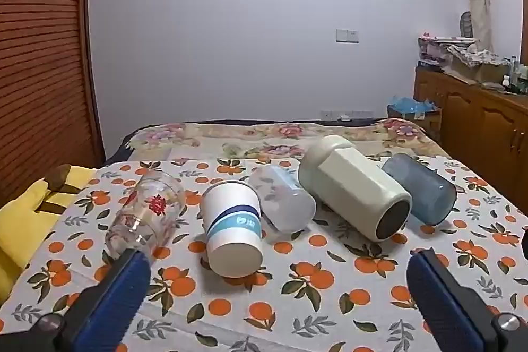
If the goal is to get the cream tumbler nearer the photo's vertical midline, should I tap its left or right side? -> Right.
If arms enter from the left and right edges of the photo and the nearer arm always does the grasp, should the left arm take the blue-grey cup at [419, 189]? -> No.
